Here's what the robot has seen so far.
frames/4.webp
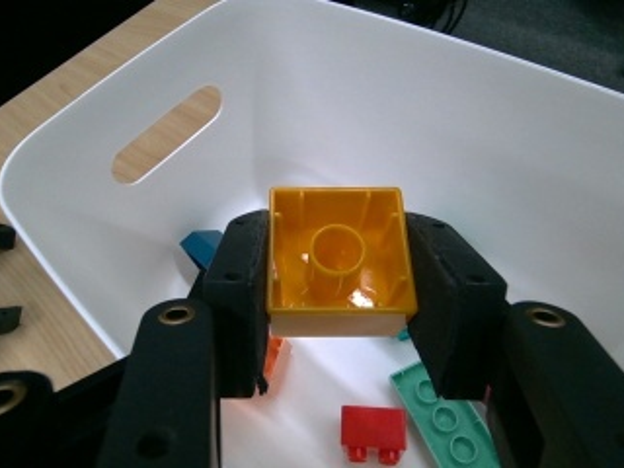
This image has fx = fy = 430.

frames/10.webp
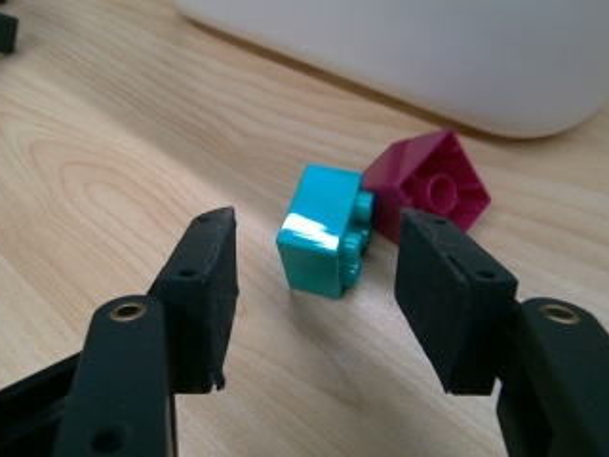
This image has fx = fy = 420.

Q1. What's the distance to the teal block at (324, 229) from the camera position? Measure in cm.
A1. 12.3 centimeters

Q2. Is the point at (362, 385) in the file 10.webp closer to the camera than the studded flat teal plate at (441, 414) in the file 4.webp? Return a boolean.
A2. True

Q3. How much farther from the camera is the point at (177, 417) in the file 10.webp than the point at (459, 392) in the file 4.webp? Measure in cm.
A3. 4.7 centimeters

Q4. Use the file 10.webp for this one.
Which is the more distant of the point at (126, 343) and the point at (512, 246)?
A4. The point at (512, 246)

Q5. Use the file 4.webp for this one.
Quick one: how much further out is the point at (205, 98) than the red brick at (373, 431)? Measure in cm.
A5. 21.5 centimeters

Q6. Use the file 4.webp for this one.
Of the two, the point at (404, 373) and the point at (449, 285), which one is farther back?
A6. The point at (404, 373)

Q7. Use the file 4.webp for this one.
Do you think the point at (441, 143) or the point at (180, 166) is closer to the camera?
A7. The point at (441, 143)

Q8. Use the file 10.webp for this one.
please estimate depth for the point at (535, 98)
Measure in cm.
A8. 14.6 centimeters

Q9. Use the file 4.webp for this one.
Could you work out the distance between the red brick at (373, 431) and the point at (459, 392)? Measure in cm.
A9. 14.7 centimeters

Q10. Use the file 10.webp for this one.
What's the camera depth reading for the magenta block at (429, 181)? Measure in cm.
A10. 13.7 centimeters

